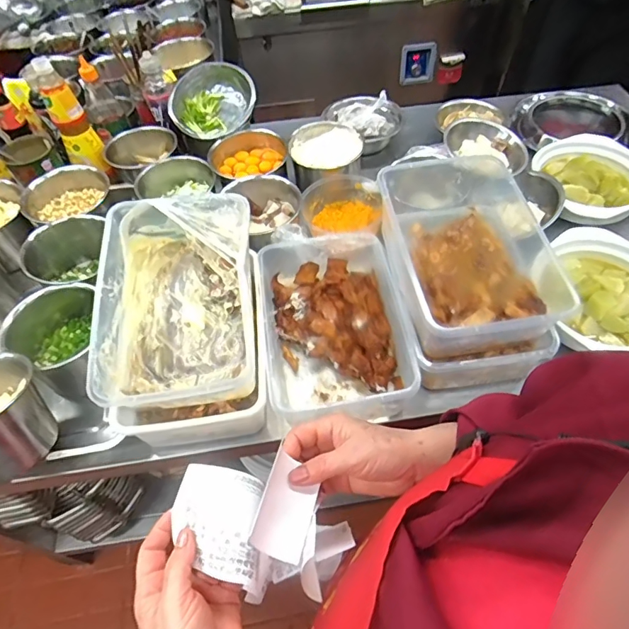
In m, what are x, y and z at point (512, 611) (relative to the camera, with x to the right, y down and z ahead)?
(0.091, 0.137, 0.205)

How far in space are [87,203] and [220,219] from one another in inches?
16.51

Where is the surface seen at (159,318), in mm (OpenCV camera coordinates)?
(-235, 6, 714)

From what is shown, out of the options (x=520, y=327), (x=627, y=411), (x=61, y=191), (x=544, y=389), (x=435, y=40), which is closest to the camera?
(x=627, y=411)

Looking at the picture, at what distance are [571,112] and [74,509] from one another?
1.436 m

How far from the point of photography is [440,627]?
0.208 metres

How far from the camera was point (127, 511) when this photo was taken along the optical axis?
1.116m

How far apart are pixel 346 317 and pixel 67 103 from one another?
0.684 m

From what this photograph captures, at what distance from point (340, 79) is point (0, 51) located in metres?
1.158

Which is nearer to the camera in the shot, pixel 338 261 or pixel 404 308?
pixel 404 308

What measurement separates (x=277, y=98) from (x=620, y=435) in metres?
1.911

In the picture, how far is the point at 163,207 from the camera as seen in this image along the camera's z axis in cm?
68.4

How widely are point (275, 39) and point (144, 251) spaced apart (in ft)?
4.271

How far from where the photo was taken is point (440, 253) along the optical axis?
73.9 centimetres

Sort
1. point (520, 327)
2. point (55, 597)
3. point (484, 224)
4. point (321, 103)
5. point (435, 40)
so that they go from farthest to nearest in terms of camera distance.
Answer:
point (321, 103) → point (435, 40) → point (55, 597) → point (484, 224) → point (520, 327)

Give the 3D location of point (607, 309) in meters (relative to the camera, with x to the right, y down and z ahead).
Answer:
(0.455, -0.008, 0.697)

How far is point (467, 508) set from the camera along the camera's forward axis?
0.231 metres

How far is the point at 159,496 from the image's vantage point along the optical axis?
1202 millimetres

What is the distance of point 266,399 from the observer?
61.3 cm

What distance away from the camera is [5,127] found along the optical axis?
3.291 feet

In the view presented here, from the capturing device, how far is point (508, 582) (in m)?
0.220

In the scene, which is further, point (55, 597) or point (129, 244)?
point (55, 597)
